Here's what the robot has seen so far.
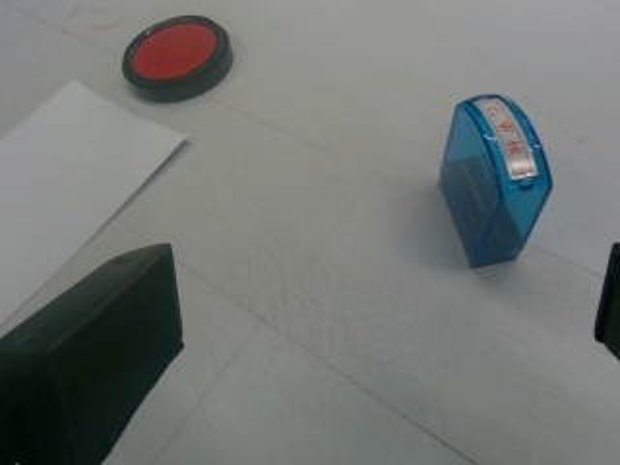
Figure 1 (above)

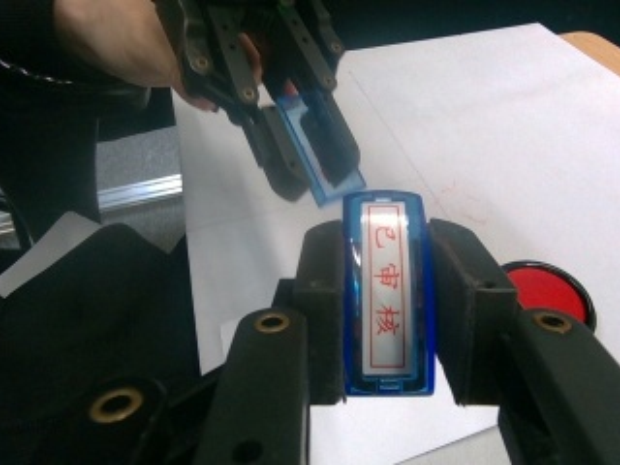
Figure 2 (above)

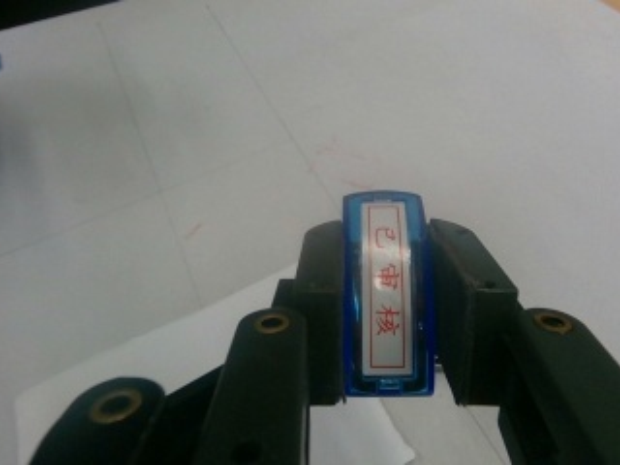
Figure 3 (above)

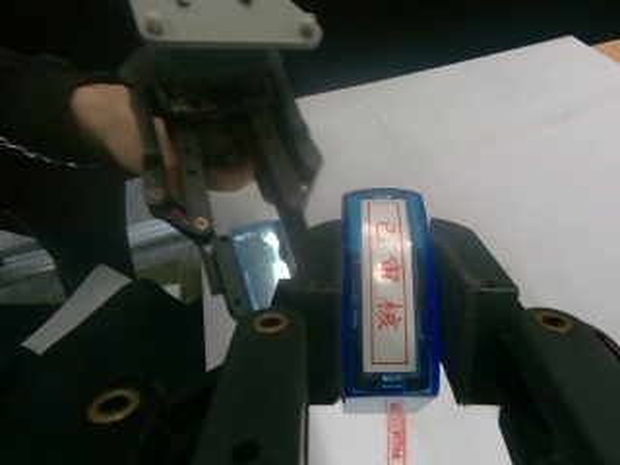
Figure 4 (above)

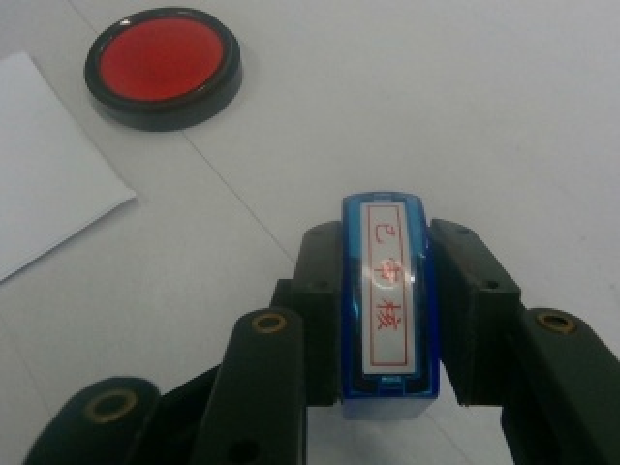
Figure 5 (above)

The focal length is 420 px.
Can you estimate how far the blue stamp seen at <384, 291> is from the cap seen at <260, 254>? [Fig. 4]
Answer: Close to 0.105 m.
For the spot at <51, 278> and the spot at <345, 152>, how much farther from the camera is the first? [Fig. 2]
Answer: Close to 0.139 m.
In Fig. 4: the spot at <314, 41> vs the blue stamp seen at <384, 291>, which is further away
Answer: I'd go with the spot at <314, 41>.
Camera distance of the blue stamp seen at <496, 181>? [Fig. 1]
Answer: Roughly 0.136 m.
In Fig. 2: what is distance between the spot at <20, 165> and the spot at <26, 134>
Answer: Roughly 0.035 m in a straight line.
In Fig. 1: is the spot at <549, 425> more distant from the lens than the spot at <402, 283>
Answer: nope
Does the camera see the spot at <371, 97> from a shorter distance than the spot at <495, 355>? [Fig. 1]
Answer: nope
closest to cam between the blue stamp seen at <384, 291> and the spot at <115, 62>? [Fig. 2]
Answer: The blue stamp seen at <384, 291> is closest.
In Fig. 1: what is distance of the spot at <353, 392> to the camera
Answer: Looks like 0.163 m.
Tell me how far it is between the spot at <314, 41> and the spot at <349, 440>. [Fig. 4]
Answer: approx 0.208 m
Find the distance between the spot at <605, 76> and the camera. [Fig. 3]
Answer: Around 0.289 m.
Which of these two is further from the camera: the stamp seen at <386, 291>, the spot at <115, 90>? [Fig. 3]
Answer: Farther: the spot at <115, 90>
